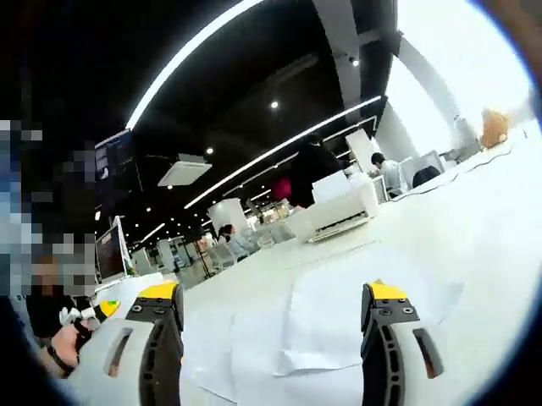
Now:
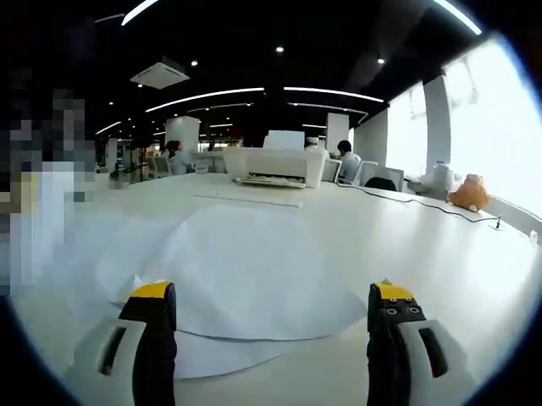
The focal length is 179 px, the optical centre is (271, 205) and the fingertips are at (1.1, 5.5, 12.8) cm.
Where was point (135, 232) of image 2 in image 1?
[252, 318]
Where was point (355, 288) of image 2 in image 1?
[454, 278]
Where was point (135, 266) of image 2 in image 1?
[275, 342]
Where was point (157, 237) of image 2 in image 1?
[281, 315]
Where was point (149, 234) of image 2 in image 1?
[268, 315]
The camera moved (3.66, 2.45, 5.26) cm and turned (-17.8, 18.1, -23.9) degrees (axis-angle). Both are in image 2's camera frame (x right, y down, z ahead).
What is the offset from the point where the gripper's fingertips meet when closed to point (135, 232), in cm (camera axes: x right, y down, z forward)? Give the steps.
Match in image 1: (252, 318)
Lens distortion: too large to triangulate
Depth by eye ~ 21.6 cm
Right of the camera ~ -21.2 cm
Down from the camera ~ 4.2 cm
Offset = (right, down, depth) - fingertips = (-21.2, 4.2, 21.6) - (1.1, 5.5, 12.8) = (-22.3, -1.3, 8.8) cm
Would the fingertips close on that exact spot? no
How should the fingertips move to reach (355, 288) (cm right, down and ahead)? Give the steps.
Match in image 1: (454, 278)
Lens distortion: too large to triangulate
Depth by eye ~ 14.1 cm
Right of the camera ~ 7.8 cm
Down from the camera ~ 7.8 cm
Offset = (right, down, depth) - fingertips = (7.8, 7.8, 14.1) - (1.1, 5.5, 12.8) = (6.7, 2.3, 1.3) cm
Would the fingertips close on that exact spot? no
